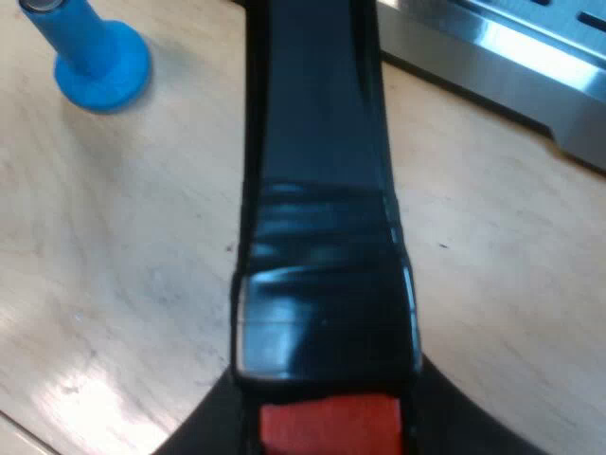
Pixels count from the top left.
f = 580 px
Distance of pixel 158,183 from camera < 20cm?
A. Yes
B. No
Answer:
B
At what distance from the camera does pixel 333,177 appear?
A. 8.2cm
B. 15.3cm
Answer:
A
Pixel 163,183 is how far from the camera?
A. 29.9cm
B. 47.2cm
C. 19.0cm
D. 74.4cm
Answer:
A
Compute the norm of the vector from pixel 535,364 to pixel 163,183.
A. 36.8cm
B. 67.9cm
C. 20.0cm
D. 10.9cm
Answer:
C
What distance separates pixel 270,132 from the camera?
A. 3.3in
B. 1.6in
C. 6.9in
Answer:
A
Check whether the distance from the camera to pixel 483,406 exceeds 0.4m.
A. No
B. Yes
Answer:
A
